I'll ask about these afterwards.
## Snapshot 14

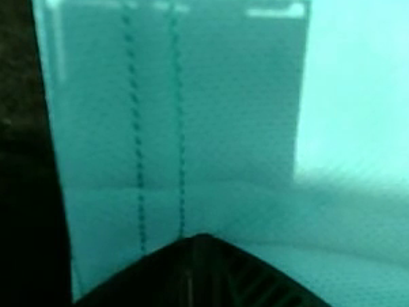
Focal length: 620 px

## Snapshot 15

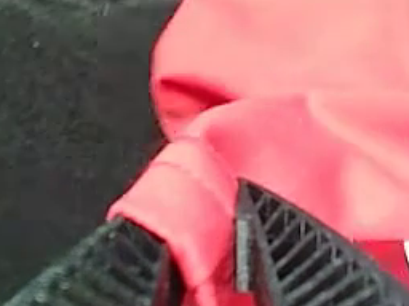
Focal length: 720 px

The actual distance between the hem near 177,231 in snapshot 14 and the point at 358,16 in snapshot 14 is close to 2.2 inches.
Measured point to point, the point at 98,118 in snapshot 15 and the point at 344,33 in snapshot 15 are 3.6 inches apart.
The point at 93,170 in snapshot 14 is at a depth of 4.7 inches.
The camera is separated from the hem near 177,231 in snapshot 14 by 5.0 inches.
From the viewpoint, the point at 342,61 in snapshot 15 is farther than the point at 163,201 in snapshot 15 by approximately 2.3 inches.
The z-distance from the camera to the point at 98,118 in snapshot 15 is 9.5 inches.
